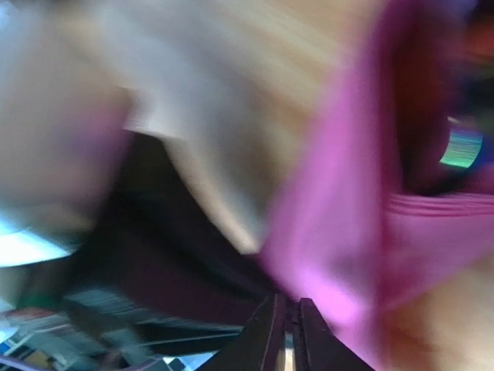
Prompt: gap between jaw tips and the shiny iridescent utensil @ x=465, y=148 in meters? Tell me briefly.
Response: 0.075 metres, roughly.

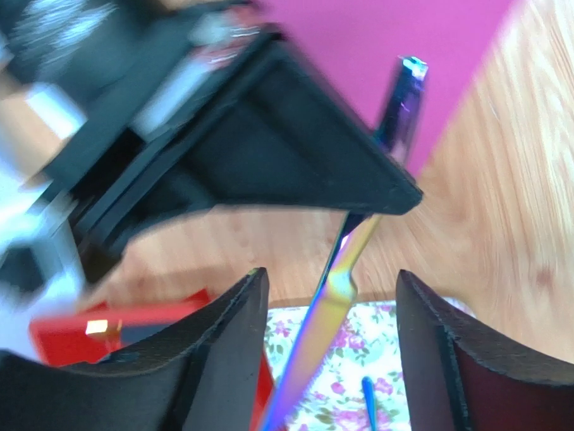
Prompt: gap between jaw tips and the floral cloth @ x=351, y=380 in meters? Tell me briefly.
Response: 0.282 metres, roughly.

